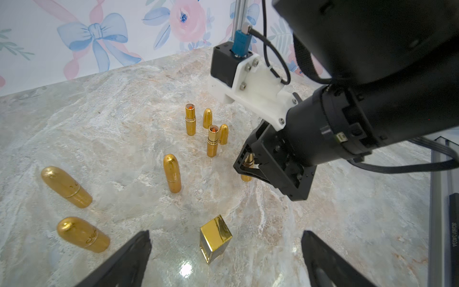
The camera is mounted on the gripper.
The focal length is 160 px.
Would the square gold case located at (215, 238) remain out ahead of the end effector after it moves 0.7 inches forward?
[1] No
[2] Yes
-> [2]
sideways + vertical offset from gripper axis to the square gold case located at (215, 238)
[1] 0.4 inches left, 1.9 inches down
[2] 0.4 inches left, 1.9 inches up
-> [1]
